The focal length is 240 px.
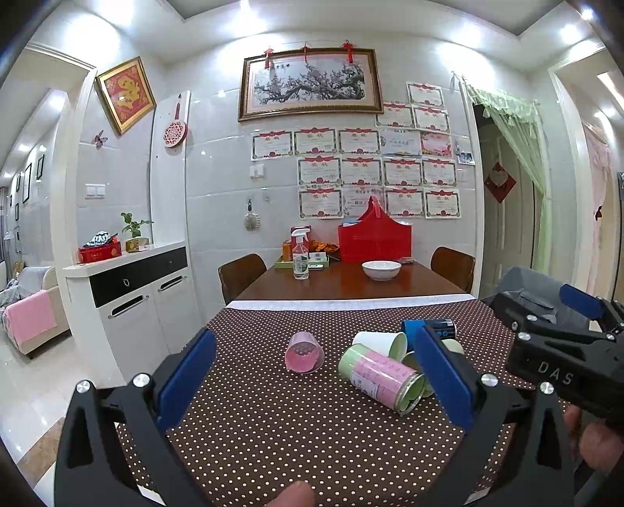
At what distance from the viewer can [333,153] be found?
4.702ft

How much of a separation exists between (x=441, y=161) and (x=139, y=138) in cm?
225.4

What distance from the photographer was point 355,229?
4.323 ft

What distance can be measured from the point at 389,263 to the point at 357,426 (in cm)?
86.2

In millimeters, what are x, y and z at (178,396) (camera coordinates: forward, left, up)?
(69, 51, -50)

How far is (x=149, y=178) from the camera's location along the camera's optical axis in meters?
1.517

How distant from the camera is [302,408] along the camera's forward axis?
32.0 cm

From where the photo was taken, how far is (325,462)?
0.706 feet

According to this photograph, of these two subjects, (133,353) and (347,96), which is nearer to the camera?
(133,353)

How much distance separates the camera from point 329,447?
24.3 cm

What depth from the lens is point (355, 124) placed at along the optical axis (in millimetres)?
1384

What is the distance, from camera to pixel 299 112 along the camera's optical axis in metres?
1.379

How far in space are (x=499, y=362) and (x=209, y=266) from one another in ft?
5.670

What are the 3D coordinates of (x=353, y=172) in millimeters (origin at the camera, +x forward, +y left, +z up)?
(1449, -250, 569)

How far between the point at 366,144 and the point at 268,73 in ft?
2.962

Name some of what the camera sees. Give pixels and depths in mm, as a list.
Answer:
- brown dotted tablecloth (273, 429): 275 mm
- white cabinet (136, 296): 1045 mm
- pink cup (304, 352): 432 mm

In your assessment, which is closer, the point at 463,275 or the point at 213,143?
the point at 463,275

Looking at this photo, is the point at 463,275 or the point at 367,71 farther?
the point at 367,71
